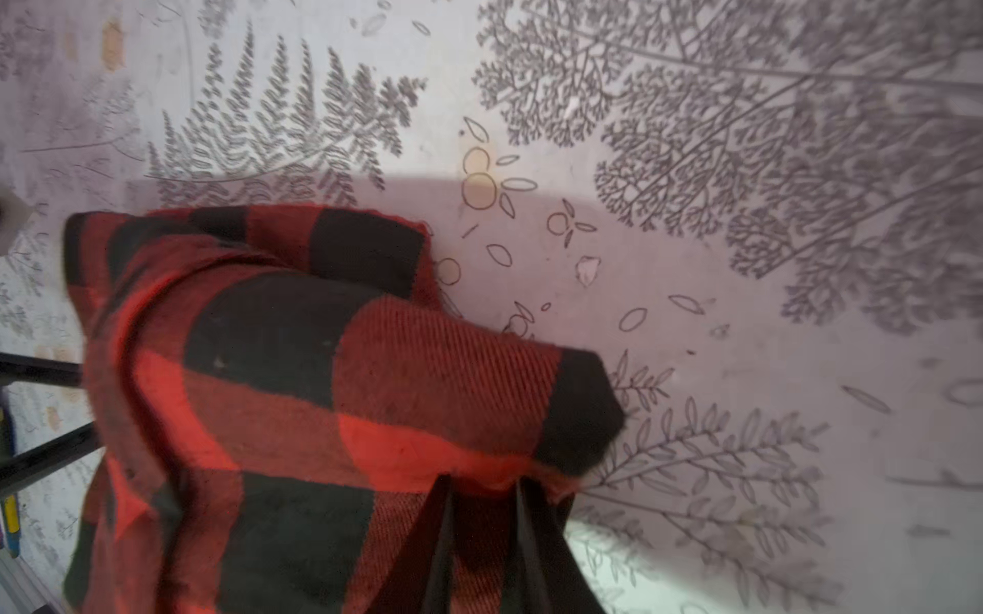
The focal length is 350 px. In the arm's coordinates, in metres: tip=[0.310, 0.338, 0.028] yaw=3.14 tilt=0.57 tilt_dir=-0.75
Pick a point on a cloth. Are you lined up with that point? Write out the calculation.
Cloth: pixel (284, 525)
Going straight down, the gripper lands at: (482, 496)
Error right in the picture ≈ -0.057 m
Error up in the picture ≈ -0.014 m
Picture right, in the arm's axes = (cos(yaw), sin(yaw)) = (cos(3.14), sin(3.14)) = (-1.000, 0.002)
Picture up, in the arm's axes = (-sin(yaw), cos(yaw)) = (-0.002, -1.000)
Move = error right × picture right + error up × picture up = -0.057 × (-1.000, 0.002) + (-0.014) × (-0.002, -1.000) = (0.057, 0.014) m
Goal = tip + move = (0.310, 0.338) + (0.057, 0.014) = (0.367, 0.352) m
Length of the move = √(0.057² + 0.014²) = 0.059 m
Lined up (within 0.02 m)? 0.059 ≥ 0.02, so no
